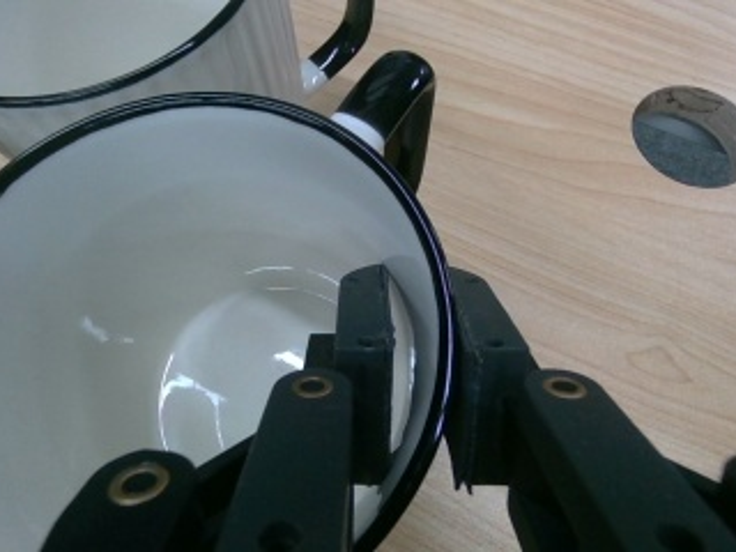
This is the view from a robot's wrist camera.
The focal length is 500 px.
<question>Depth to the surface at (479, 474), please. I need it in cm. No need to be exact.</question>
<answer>7</answer>
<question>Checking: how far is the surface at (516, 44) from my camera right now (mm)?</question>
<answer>220</answer>
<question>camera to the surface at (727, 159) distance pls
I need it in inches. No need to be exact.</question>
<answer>8</answer>
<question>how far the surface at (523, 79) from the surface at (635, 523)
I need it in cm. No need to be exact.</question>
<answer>20</answer>
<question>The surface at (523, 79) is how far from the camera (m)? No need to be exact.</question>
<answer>0.21</answer>
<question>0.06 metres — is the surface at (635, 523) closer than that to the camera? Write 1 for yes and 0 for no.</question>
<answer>1</answer>
